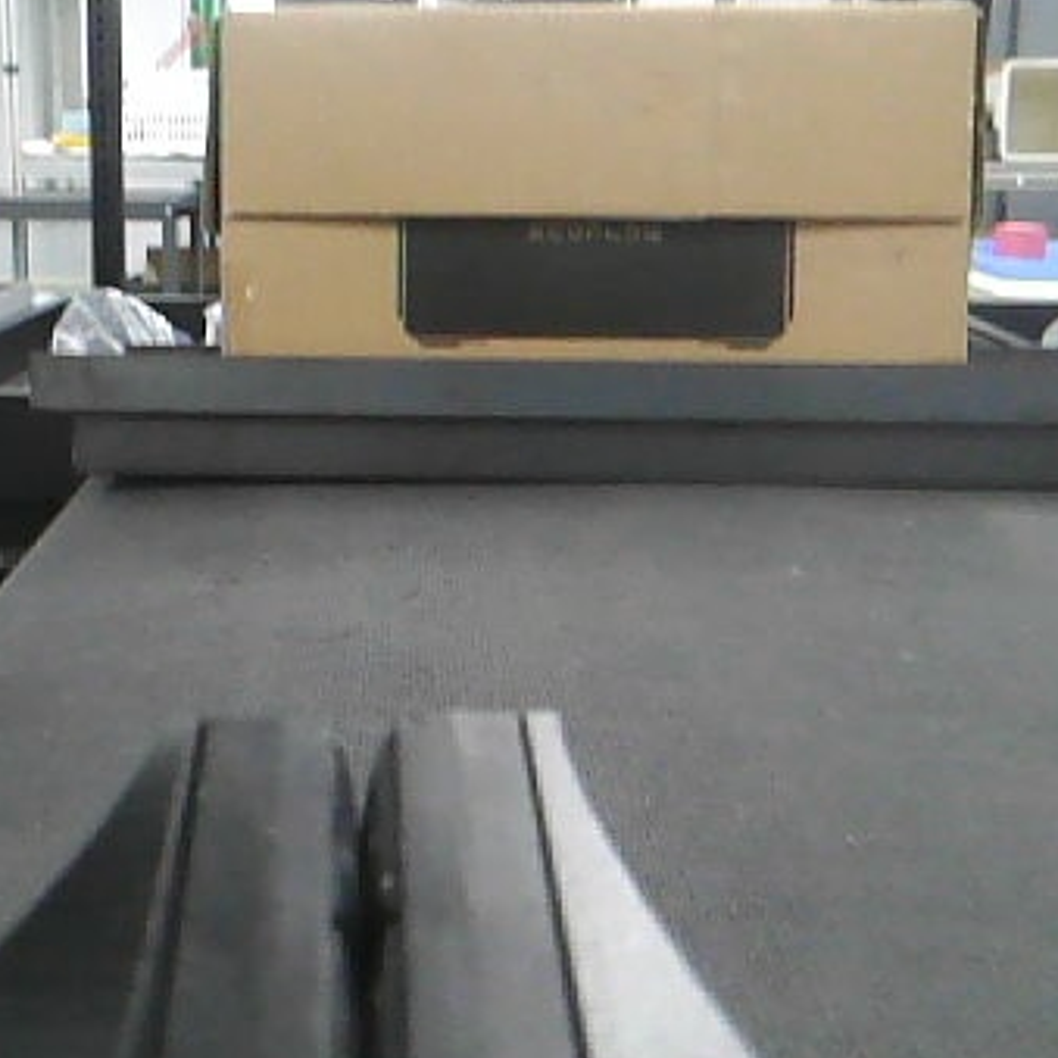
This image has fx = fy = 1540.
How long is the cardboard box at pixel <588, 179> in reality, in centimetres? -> 46 centimetres.
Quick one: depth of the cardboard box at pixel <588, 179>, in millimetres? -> 940 millimetres.
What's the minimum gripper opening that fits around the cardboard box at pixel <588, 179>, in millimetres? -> 214 millimetres.
